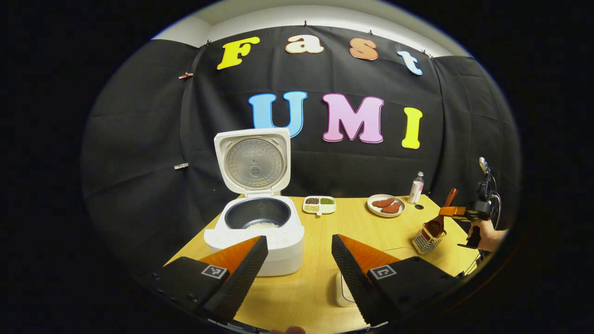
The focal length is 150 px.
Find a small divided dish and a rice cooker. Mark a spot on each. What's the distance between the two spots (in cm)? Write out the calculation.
Small divided dish: pixel (319, 205), depth ≈ 69.3 cm
Rice cooker: pixel (257, 232), depth ≈ 28.0 cm
Gap in the image plane ≈ 19.1 cm
Depth gap = 69.3 − 28.0 = 41.3 cm
Total distance = √(gap in the image plane² + depth gap²) = √(19.1² + 41.3²) = 45.5 cm
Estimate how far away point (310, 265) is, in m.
0.339
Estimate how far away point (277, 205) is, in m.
0.486
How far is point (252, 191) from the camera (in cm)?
50.0
